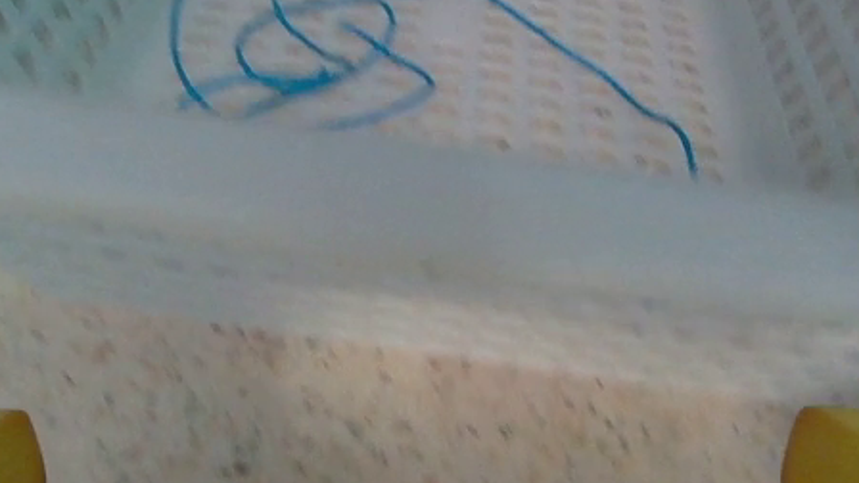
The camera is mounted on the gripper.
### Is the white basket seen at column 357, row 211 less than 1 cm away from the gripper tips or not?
No.

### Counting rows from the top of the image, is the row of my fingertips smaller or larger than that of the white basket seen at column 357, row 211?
Larger.

